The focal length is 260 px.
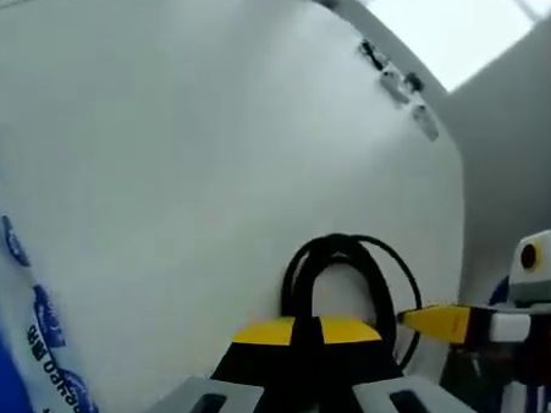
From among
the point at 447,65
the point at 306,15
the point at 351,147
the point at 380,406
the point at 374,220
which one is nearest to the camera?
the point at 380,406

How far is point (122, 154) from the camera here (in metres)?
0.123

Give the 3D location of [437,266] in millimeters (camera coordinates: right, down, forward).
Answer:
(203, 77, 274)

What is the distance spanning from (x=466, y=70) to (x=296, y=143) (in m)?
2.166

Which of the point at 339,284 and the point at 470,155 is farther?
the point at 470,155

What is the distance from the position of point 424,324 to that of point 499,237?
7.845 feet

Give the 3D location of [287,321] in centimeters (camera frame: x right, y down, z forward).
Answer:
(0.5, 5.2, 10.9)

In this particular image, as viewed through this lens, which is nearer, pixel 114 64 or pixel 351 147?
pixel 114 64

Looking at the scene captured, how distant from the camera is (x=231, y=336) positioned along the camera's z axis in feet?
0.363

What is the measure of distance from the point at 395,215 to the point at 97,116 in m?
0.286

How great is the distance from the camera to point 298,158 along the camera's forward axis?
0.211 metres

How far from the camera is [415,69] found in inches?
66.74

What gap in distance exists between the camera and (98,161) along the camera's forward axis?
112 mm

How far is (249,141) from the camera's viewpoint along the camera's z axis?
0.187 metres

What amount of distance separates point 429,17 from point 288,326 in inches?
95.54

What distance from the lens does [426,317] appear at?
0.468ft

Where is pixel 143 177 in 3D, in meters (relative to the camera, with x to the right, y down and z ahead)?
(-0.071, -0.015, 0.125)

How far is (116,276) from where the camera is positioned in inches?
3.73

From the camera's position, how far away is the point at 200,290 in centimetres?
11.5

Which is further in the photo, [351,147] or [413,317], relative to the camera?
[351,147]

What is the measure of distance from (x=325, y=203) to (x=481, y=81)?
2185 mm

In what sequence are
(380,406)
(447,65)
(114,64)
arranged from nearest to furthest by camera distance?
(380,406), (114,64), (447,65)

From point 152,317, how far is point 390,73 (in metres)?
0.841
